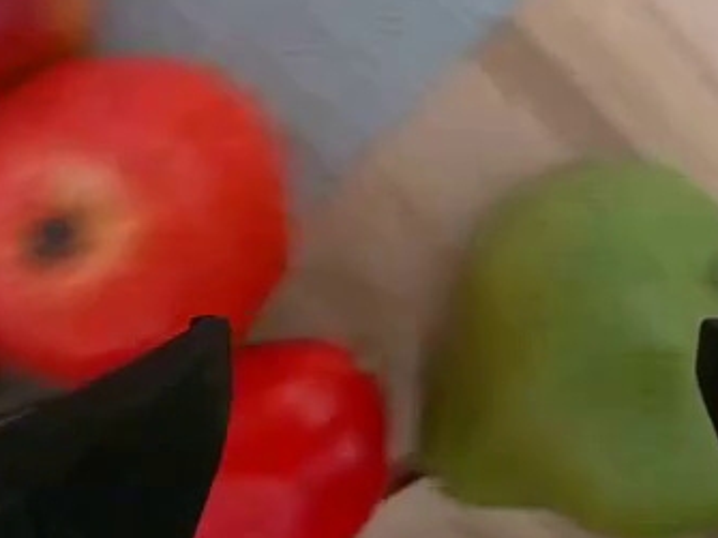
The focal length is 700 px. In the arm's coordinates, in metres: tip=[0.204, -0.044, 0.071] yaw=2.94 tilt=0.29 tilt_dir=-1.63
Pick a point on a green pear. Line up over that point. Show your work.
Green pear: pixel (599, 350)
Spot straight below the gripper: (467, 272)
Error right in the picture ≈ 0.023 m
Error up in the picture ≈ -0.006 m
Picture right, in the arm's axes = (cos(yaw), sin(yaw)) = (cos(2.94), sin(2.94)) = (-0.980, 0.200)
Picture up, in the arm's axes = (-sin(yaw), cos(yaw)) = (-0.200, -0.980)
Move = error right × picture right + error up × picture up = 0.023 × (-0.980, 0.200) + (-0.006) × (-0.200, -0.980) = (-0.021, 0.010) m
Target = tip + move = (0.204, -0.044) + (-0.021, 0.010) = (0.183, -0.034) m
Length of the move = √((-0.021)² + 0.010²) = 0.023 m
Lined up already (within 0.02 m)? 0.023 ≥ 0.02, so no
